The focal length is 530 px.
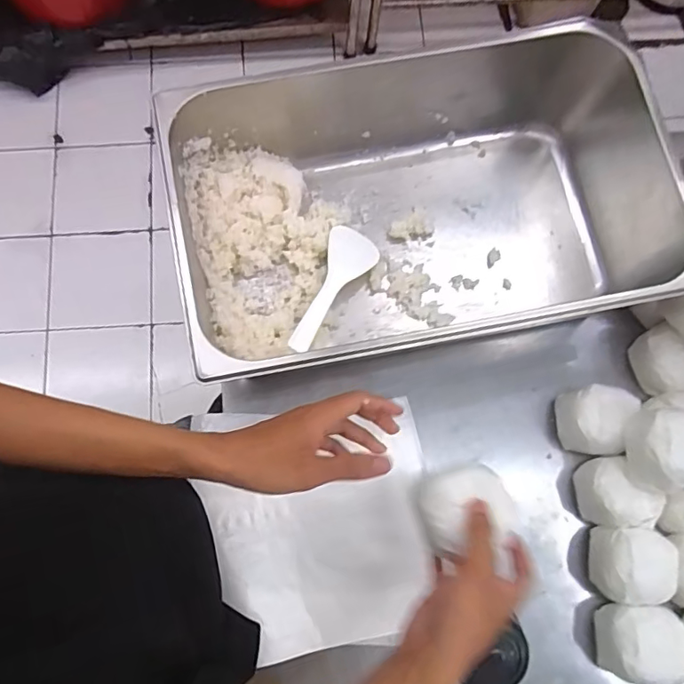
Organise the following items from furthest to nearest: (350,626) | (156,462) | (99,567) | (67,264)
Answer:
1. (67,264)
2. (350,626)
3. (99,567)
4. (156,462)

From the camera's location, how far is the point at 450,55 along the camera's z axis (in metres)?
0.62

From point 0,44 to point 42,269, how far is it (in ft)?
2.26

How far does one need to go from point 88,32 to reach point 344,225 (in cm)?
145.7

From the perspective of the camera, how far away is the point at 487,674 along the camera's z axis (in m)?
0.53

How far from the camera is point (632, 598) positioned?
56.6 cm

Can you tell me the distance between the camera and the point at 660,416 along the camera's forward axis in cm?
56.4

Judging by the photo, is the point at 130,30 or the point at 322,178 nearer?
the point at 322,178

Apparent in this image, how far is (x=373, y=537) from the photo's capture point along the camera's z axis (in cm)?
59.7

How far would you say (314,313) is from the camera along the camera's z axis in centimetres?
61.8

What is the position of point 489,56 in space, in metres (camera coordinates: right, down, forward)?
(0.161, -0.313, 0.624)

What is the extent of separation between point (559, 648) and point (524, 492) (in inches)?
6.53

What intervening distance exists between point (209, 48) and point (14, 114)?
26.07 inches

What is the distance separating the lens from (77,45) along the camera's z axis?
64.84 inches

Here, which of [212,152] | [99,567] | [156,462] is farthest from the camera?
[212,152]

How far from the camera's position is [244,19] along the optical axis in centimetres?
165.6

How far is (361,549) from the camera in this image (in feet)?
1.94

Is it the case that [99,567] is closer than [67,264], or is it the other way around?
[99,567]

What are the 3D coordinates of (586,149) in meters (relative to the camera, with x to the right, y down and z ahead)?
(0.321, -0.250, 0.745)

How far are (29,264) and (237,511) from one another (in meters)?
1.35

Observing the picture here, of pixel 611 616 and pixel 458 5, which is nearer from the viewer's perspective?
pixel 611 616

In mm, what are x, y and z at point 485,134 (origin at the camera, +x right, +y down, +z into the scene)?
(185, -268, 731)

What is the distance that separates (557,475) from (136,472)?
18.78 inches
